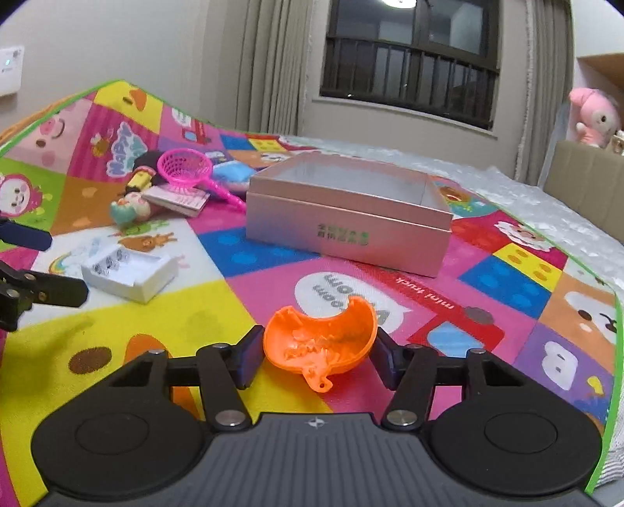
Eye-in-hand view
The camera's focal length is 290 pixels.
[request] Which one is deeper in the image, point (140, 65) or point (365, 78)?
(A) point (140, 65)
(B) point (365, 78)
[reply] (B)
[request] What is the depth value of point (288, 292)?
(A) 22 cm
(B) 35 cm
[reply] (A)
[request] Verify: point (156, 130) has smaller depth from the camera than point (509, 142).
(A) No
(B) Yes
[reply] (B)
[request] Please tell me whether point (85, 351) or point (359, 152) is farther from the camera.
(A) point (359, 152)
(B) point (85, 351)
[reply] (A)
